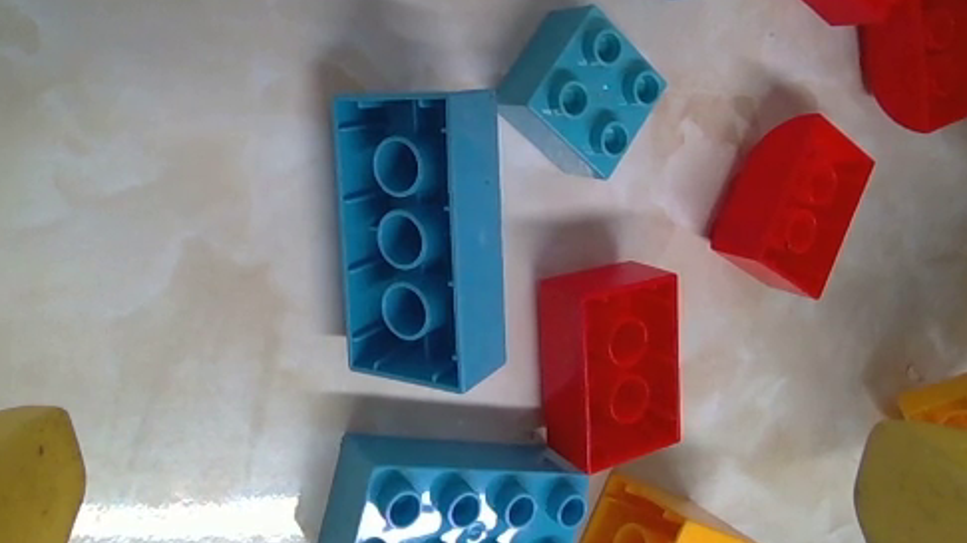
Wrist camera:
Query: Working rightmost-first in the camera view, which should be grasped before the other, the red brick seen at <605, 362> or the upturned blue brick seen at <416, 241>?
Result: the red brick
Query: If you listed the objects in the order a Hebrew reader scans a line, which comes first, the upturned blue brick seen at <416, 241> or the red brick seen at <605, 362>?
Result: the red brick
